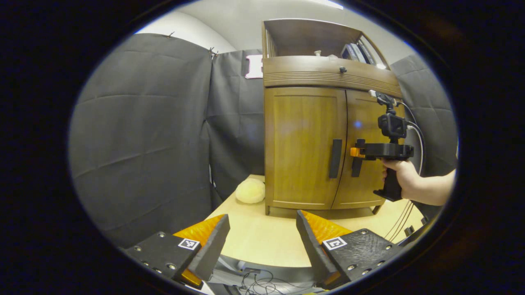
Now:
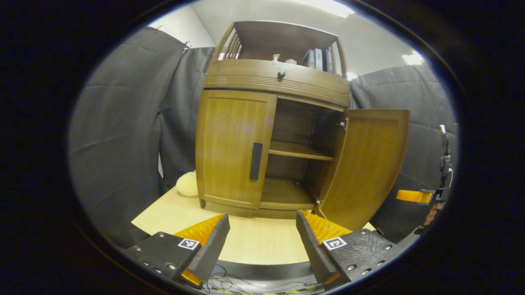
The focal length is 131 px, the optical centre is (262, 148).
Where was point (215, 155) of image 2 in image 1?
[289, 157]
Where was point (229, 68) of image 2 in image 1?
[288, 65]
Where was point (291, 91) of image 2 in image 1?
[355, 85]
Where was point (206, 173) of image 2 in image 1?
[278, 177]
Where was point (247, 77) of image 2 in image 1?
[310, 73]
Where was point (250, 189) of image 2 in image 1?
[326, 189]
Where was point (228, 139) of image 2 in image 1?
[303, 137]
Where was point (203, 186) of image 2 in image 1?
[273, 191]
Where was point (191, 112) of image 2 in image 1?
[240, 117]
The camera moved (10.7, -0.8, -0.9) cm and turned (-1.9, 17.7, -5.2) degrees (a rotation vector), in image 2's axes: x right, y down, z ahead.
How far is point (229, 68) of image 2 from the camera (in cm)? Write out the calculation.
Match in image 1: (288, 65)
Lens distortion: too large to triangulate
Depth by eye ≈ 32.6 cm
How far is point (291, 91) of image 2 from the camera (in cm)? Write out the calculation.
Match in image 1: (355, 85)
Lens distortion: too large to triangulate
Depth by eye ≈ 34.1 cm
